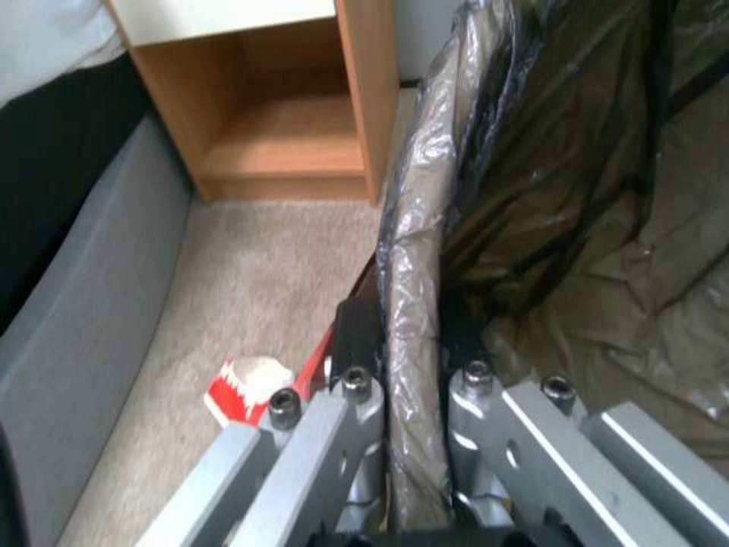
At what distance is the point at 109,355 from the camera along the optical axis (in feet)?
2.041

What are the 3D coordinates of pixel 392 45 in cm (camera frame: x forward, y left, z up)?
(87.3, -6.5, 40.7)

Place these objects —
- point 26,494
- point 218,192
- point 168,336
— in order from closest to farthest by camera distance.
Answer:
point 26,494 → point 168,336 → point 218,192

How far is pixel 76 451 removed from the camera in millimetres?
570

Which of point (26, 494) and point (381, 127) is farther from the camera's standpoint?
point (381, 127)

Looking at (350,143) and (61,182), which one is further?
(350,143)

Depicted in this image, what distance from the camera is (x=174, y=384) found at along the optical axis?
26.47 inches

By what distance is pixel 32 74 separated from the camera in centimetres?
51.6

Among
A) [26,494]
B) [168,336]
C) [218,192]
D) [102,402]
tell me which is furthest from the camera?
[218,192]

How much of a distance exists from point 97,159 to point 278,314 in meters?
0.362

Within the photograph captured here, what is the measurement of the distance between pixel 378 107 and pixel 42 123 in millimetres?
553

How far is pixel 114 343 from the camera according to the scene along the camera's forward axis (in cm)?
62.9

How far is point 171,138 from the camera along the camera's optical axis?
808mm

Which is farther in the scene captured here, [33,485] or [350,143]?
[350,143]

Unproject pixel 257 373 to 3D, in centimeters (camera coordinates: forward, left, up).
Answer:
(62.5, 17.8, -11.8)

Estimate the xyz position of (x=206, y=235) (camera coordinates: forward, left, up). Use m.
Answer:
(0.850, 0.359, 0.073)

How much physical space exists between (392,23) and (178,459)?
794 mm

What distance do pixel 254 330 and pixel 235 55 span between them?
595mm

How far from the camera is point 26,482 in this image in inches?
19.88

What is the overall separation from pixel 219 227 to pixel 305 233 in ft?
0.695

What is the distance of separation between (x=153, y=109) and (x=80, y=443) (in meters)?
0.486

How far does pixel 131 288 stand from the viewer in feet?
2.196

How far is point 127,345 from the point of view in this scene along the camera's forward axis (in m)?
0.659
